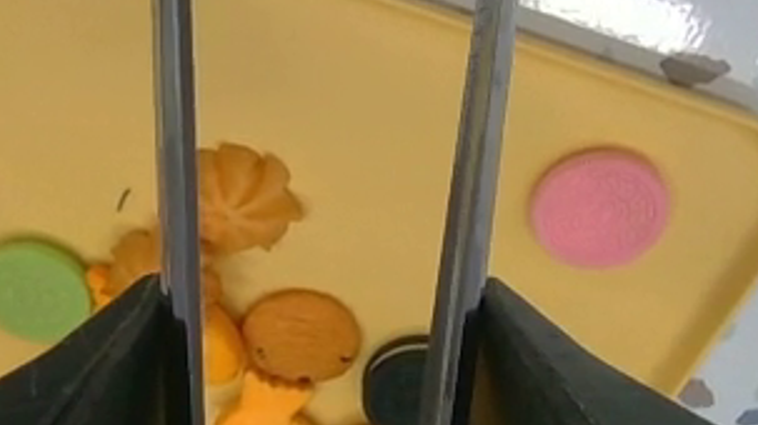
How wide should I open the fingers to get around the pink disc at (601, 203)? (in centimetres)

4 cm.

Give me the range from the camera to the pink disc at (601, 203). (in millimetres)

321 mm.

